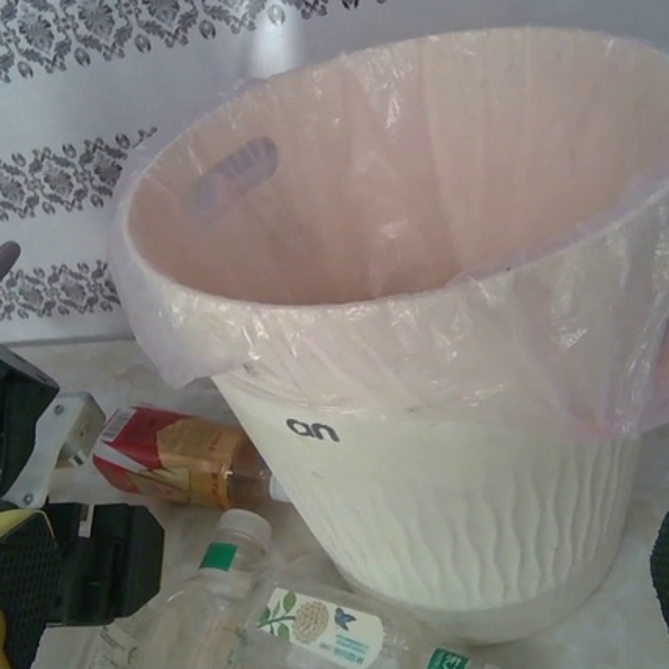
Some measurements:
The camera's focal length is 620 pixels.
Suppose two grippers wait at opposite side edges of the image. Which one, left or right, has the longer reach to the bin near x=455, y=497?
Answer: left
If the camera were level and pointing due south, would the bin near x=455, y=497 be toward the west or east?
Answer: west
